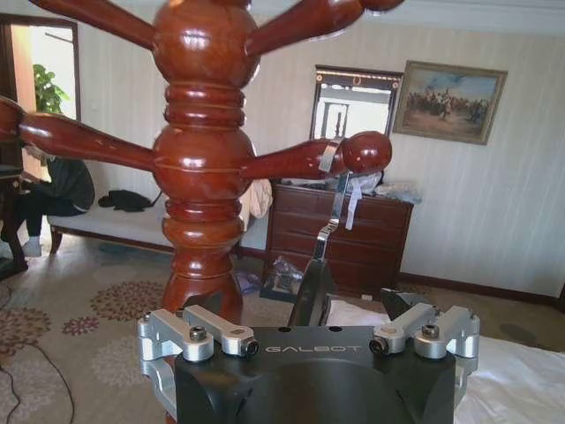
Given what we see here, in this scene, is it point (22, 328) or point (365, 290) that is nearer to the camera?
point (22, 328)

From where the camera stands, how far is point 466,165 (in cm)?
313.5

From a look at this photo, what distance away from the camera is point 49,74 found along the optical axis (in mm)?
3706

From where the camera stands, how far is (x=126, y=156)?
0.884ft

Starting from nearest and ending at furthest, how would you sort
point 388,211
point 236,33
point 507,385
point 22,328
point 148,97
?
point 236,33 → point 507,385 → point 22,328 → point 388,211 → point 148,97

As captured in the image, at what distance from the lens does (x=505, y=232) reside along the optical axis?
10.576ft

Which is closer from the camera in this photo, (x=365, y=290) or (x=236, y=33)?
(x=236, y=33)

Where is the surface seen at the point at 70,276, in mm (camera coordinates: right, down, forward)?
(-1743, 490, 2806)

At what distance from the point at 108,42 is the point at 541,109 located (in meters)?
4.031

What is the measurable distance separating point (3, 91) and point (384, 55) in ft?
12.876

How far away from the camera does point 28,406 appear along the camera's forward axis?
5.286 feet

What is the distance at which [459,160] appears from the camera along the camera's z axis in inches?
123.37

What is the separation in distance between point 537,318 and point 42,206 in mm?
4358

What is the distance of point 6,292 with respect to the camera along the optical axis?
2483 mm

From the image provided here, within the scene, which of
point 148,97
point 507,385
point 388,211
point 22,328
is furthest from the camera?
point 148,97

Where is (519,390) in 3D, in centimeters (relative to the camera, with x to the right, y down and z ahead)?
(79.8, 59.1, 117.2)

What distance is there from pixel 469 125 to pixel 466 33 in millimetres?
760

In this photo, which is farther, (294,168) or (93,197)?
(93,197)

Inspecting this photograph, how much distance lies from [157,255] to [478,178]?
10.165ft

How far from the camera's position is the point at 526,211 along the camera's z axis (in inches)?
123.94

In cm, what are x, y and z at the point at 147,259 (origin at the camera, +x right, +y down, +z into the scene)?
(-129.7, 40.4, 329.6)

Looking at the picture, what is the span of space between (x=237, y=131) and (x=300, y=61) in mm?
3163

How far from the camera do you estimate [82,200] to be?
10.211 ft
